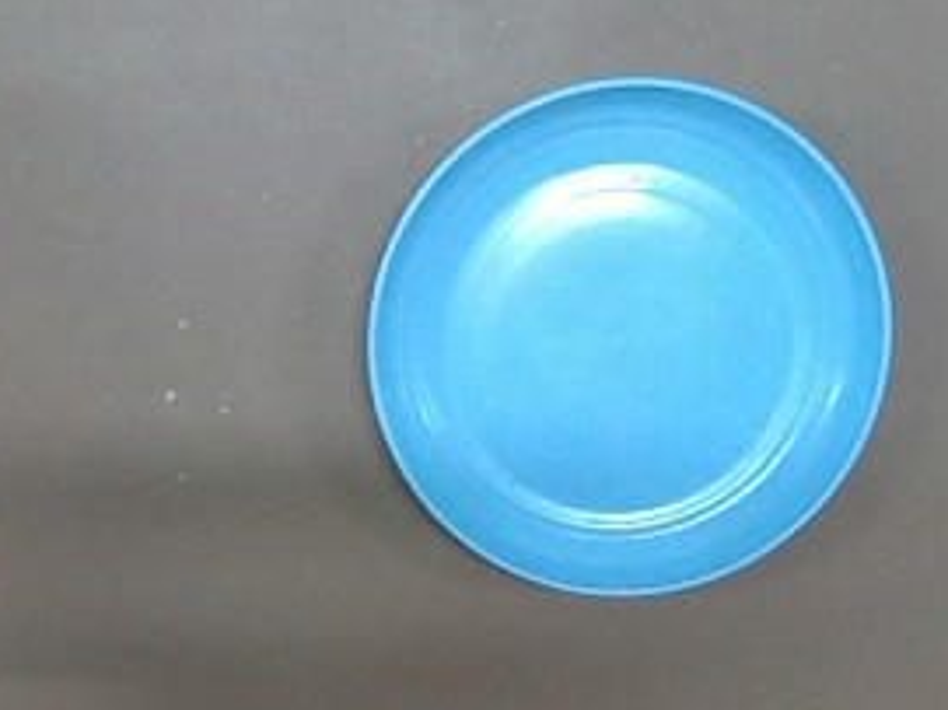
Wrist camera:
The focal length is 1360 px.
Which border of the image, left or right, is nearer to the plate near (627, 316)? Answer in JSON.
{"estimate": "right"}
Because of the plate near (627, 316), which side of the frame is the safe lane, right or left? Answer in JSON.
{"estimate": "left"}
